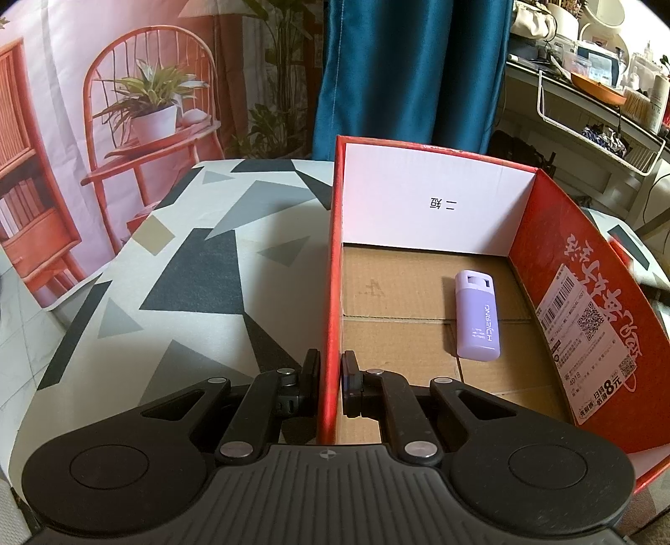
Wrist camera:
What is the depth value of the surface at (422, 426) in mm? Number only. 66
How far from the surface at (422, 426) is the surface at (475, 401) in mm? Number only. 23
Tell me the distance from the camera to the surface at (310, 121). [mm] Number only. 1138
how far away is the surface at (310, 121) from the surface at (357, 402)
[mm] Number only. 1249
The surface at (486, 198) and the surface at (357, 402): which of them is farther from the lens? surface at (486, 198)
